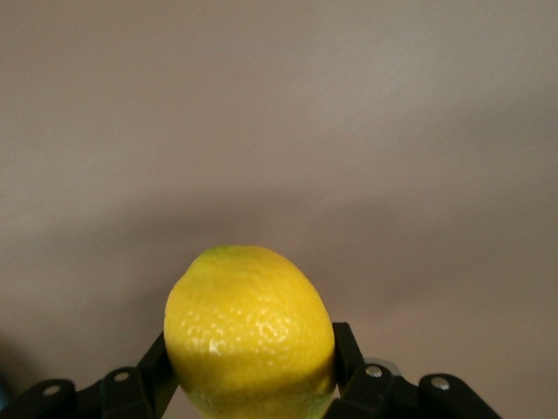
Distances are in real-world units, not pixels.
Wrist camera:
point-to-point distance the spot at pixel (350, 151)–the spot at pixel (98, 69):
164 mm
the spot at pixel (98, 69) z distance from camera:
205 mm
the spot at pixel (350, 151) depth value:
214 mm
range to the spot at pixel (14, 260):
224 mm
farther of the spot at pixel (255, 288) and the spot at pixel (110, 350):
the spot at pixel (110, 350)
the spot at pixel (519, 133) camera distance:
213 mm
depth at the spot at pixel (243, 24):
202 mm
